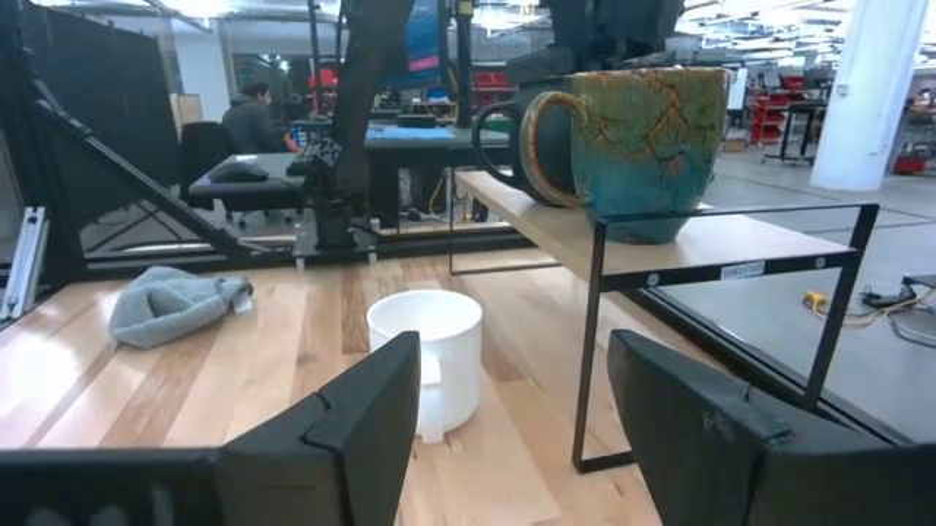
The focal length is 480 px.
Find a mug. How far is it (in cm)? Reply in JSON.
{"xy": [648, 111], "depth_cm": 28.8}
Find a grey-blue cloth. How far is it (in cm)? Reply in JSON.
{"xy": [173, 300], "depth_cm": 51.3}
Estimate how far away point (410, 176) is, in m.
1.197
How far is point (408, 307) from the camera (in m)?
0.391
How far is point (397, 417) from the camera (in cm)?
8.3
